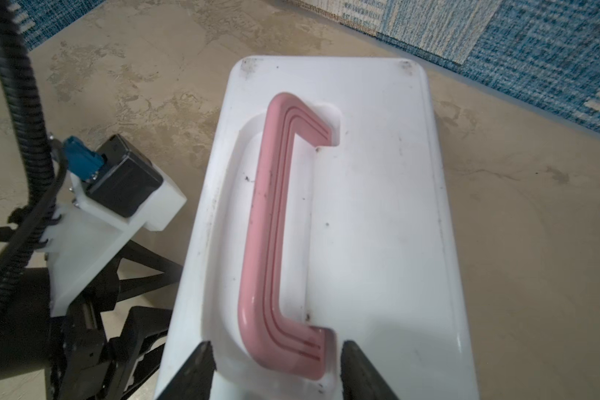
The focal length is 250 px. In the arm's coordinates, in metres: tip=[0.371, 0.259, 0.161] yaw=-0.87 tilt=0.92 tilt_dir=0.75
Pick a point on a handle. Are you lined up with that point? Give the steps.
Handle: pixel (272, 228)
Spot straight below the gripper: (274, 359)
Gap right in the picture ≈ -0.001 m
Gap up in the picture ≈ 0.050 m
Picture right, in the arm's axes = (cos(yaw), sin(yaw)) = (cos(-0.87), sin(-0.87)) = (0.645, -0.764)
Picture up, in the arm's axes = (-sin(yaw), cos(yaw)) = (0.764, 0.645)
Move = gap right × picture right + gap up × picture up = -0.001 × (0.645, -0.764) + 0.050 × (0.764, 0.645) = (0.038, 0.033) m
New position = tip + move = (0.371, 0.259) + (0.038, 0.033) = (0.409, 0.292) m
Distance to move = √(0.038² + 0.033²) = 0.050 m
Lined up (within 0.02 m)? 0.050 ≥ 0.02, so no
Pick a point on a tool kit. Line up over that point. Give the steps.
Tool kit: pixel (379, 235)
Spot straight below the gripper: (274, 359)
Gap right in the picture ≈ 0.052 m
Gap up in the picture ≈ 0.051 m
Picture right, in the arm's axes = (cos(yaw), sin(yaw)) = (cos(-0.87), sin(-0.87)) = (0.645, -0.764)
Picture up, in the arm's axes = (-sin(yaw), cos(yaw)) = (0.764, 0.645)
Move = gap right × picture right + gap up × picture up = 0.052 × (0.645, -0.764) + 0.051 × (0.764, 0.645) = (0.073, -0.007) m
New position = tip + move = (0.371, 0.259) + (0.073, -0.007) = (0.444, 0.252) m
Distance to move = √(0.073² + (-0.007)²) = 0.073 m
Lined up before moving (within 0.02 m)? 0.073 ≥ 0.02, so no
